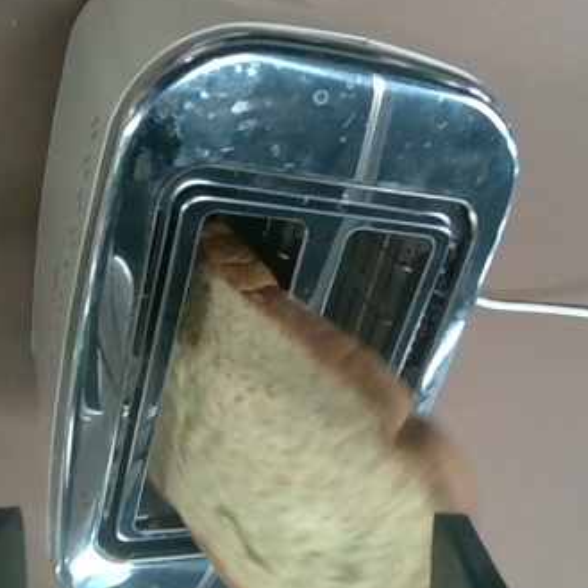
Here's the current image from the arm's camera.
Is the pointing axis of your fingers within 40 millimeters of the toaster seen at column 260, row 186? Reply YES or NO.
NO
What forward distance along the gripper's axis separates the fingertips from the toaster seen at column 260, row 186 in mm?
roughly 63 millimeters
